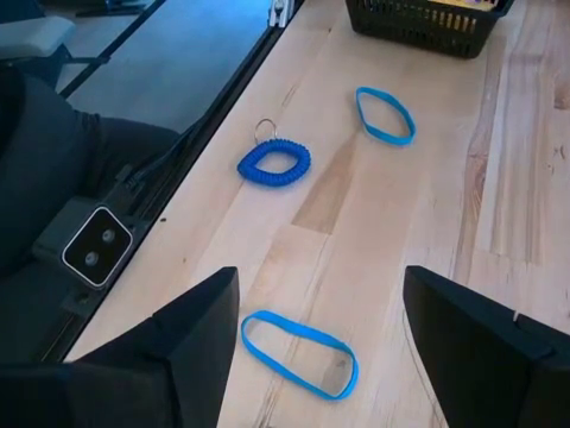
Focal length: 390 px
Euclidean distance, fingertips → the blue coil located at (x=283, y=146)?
Estimated at 22.3 cm.
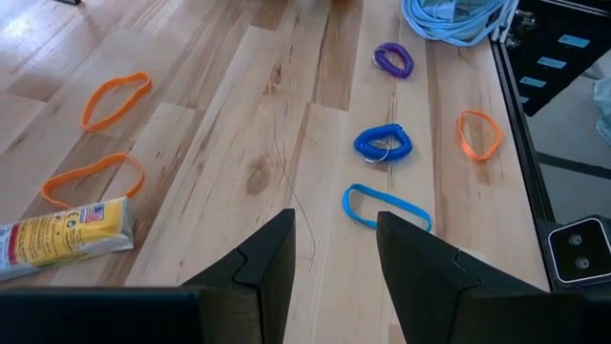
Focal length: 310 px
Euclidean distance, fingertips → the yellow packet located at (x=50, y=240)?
Estimated at 19.0 cm.
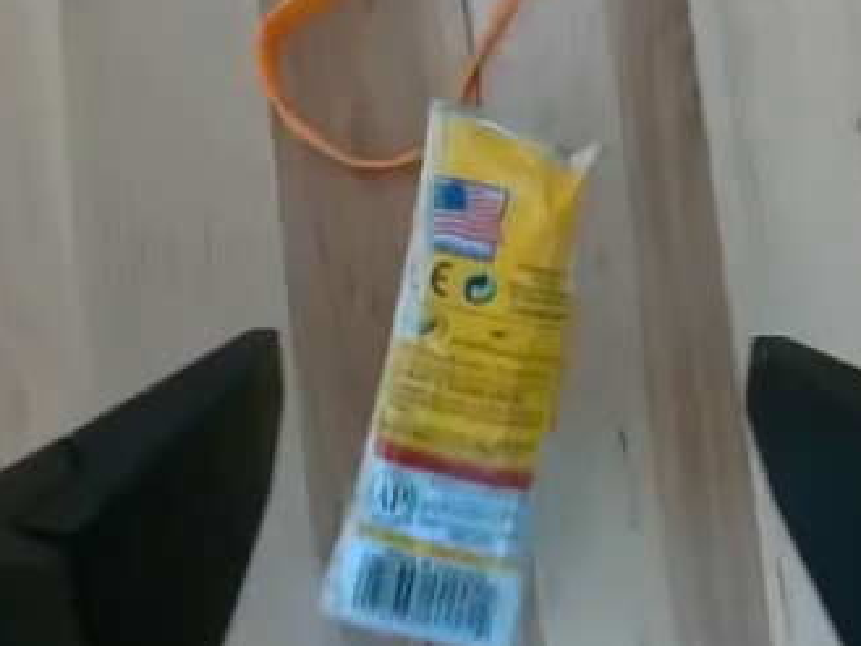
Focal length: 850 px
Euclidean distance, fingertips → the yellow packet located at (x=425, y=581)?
Estimated at 6.0 cm.
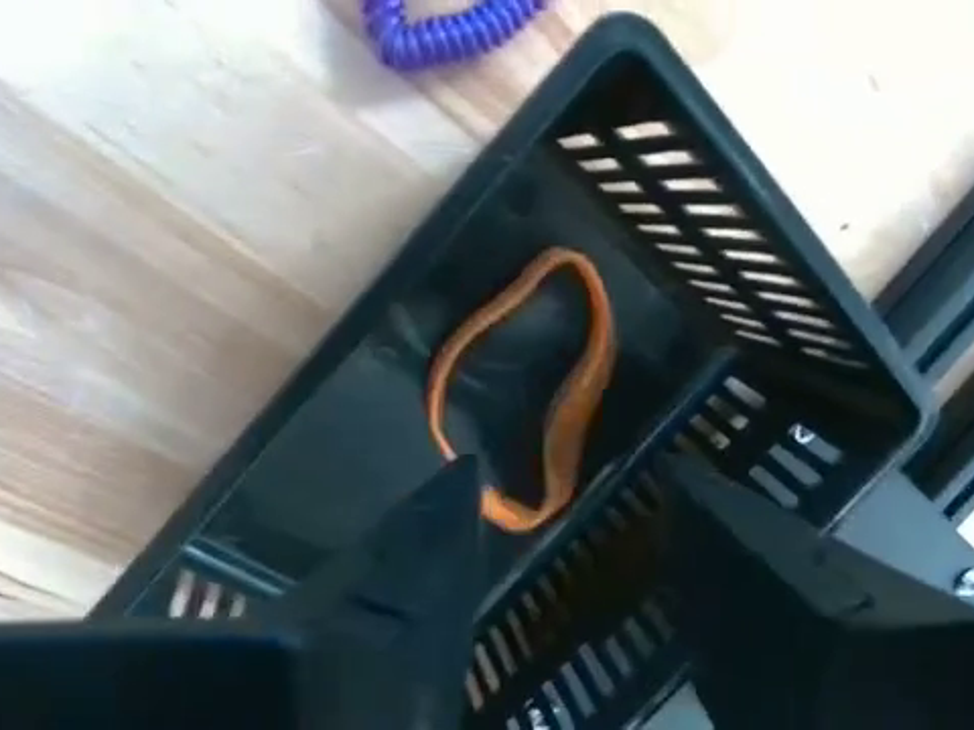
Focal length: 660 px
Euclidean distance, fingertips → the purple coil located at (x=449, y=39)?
Estimated at 9.4 cm.
